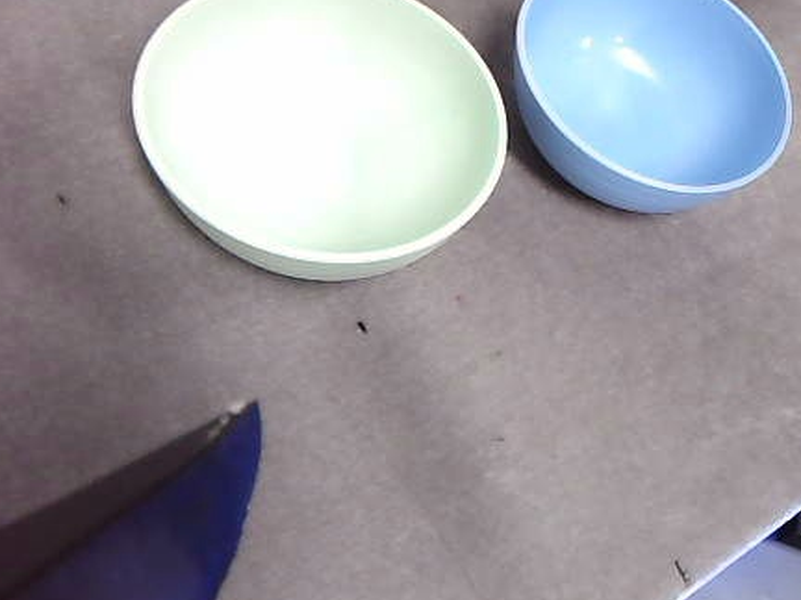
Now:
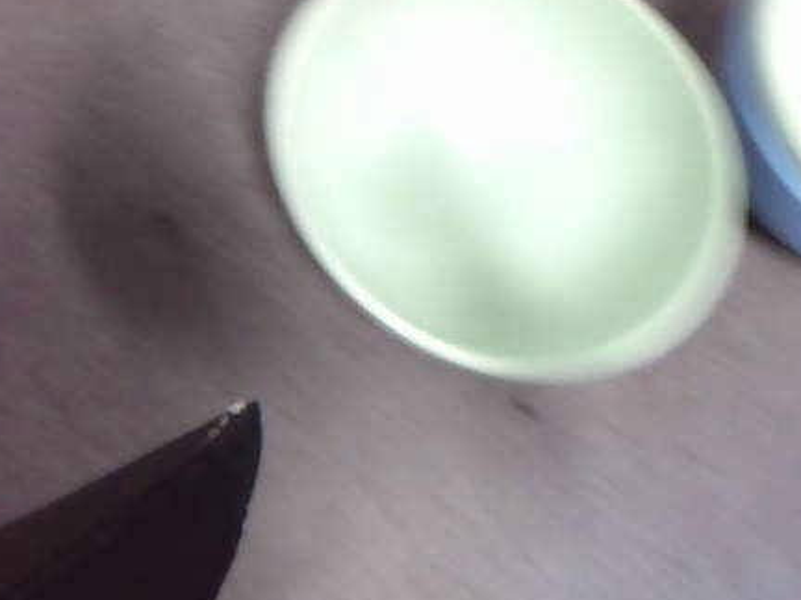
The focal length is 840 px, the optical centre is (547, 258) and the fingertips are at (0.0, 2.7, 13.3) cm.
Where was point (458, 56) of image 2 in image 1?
[299, 63]
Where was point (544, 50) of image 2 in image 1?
[368, 55]
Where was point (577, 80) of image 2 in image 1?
[396, 75]
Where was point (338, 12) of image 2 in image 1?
[186, 23]
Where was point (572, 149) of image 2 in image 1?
[395, 127]
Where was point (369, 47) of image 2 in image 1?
[219, 53]
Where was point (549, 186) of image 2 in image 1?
[379, 156]
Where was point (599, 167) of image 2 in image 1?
[417, 138]
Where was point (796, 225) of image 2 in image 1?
[572, 168]
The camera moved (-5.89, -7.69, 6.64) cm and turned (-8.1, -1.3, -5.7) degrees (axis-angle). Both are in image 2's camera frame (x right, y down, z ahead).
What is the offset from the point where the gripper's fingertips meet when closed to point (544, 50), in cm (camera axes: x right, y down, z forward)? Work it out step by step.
Match in image 1: (368, 55)
Lens distortion: small
Without the rotation = (368, 55) rotated by (8.1, 1.3, 5.7) degrees = (408, -92)
Disparity in y = -92 - 50 = -142 px
Pixels from centre = -92 - 258 = -350 px
Depth = (focal length * move down - pixels from centre * move ahead) / disparity = (840 * (-7.69) - (-350) * 6.64) / (-142) = (-6459.6 - (-2324)) / (-142) = -4135.6 / (-142) = 29.1 cm
Right of the camera = (x - centre x) * depth / focal length = (544 - 547) * 29.1 / 840 = -0.1 cm
Down from the camera = (y - centre y) * depth / focal length = (50 - 258) * 29.1 / 840 = -7.2 cm
From the fingertips = (right, down, depth) - fingertips = (-0.1, -7.2, 29.1) - (0.0, 2.7, 13.3) = (-0.1, -9.9, 15.8) cm
Between the fingers? no
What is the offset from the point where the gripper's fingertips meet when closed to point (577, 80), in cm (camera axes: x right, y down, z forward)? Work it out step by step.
Match in image 1: (396, 75)
Lens distortion: small
Without the rotation = (396, 75) rotated by (8.1, 1.3, 5.7) degrees = (435, -67)
Disparity in y = -67 - 80 = -147 px
Pixels from centre = -67 - 258 = -325 px
Depth = (focal length * move down - pixels from centre * move ahead) / disparity = (840 * (-7.69) - (-325) * 6.64) / (-147) = (-6459.6 - (-2158)) / (-147) = -4301.6 / (-147) = 29.3 cm
Right of the camera = (x - centre x) * depth / focal length = (577 - 547) * 29.3 / 840 = 1.0 cm
Down from the camera = (y - centre y) * depth / focal length = (80 - 258) * 29.3 / 840 = -6.2 cm
From the fingertips = (right, down, depth) - fingertips = (1.0, -6.2, 29.3) - (0.0, 2.7, 13.3) = (1.0, -8.9, 16.0) cm
Between the fingers? no
